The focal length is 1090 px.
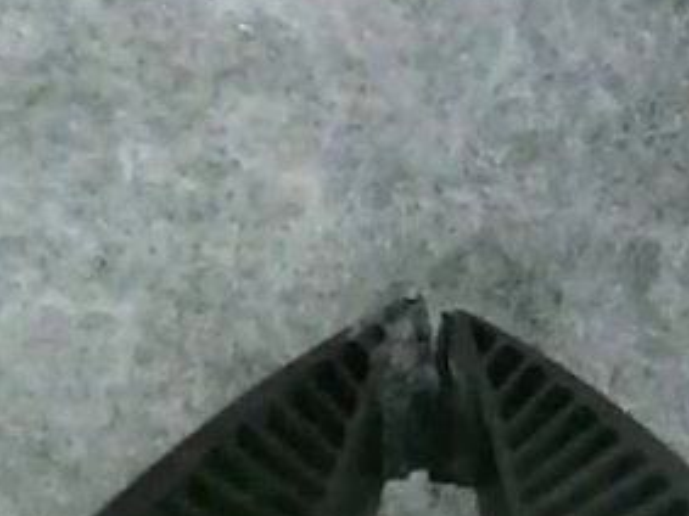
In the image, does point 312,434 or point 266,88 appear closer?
point 312,434

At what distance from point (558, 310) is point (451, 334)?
2.7 centimetres

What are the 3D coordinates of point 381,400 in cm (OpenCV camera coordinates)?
(0.4, 1.5, 12.0)

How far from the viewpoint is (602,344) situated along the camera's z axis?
0.151 meters

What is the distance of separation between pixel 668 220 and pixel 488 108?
3.1cm

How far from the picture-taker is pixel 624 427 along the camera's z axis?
4.19 inches

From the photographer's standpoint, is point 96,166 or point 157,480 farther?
point 96,166

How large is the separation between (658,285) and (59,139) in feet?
0.268

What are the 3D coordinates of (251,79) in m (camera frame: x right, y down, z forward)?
(-0.012, -0.023, 0.144)

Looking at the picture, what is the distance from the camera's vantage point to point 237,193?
0.468ft

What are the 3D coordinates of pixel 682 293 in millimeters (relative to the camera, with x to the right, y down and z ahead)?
(48, 5, 153)

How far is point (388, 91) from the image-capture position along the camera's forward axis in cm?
14.6

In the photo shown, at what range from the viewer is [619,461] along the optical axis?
103 millimetres

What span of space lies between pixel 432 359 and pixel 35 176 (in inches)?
2.06

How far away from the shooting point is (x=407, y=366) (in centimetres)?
12.5

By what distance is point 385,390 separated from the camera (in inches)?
4.77

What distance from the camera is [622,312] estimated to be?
0.151 m

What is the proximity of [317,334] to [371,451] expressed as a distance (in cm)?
3.0

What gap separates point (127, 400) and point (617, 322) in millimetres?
65

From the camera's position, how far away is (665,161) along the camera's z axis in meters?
0.153
